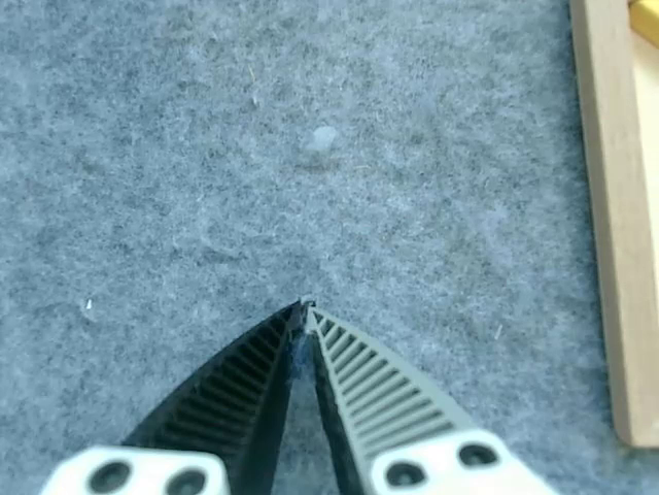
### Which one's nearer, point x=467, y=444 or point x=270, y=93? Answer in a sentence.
Between point x=467, y=444 and point x=270, y=93, the one more in the foreground is point x=467, y=444.

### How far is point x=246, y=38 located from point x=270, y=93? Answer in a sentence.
distance from point x=246, y=38 to point x=270, y=93 is roughly 1.8 cm

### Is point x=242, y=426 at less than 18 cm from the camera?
yes

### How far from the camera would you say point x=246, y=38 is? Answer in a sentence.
The camera sees point x=246, y=38 at a depth of 14.0 cm.

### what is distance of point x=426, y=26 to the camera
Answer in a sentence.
The camera sees point x=426, y=26 at a depth of 13.3 cm.

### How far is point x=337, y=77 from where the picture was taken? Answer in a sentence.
Measured from the camera, point x=337, y=77 is 13.6 cm away.

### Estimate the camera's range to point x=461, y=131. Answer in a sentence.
From the viewpoint of this photo, point x=461, y=131 is 13.1 cm away.

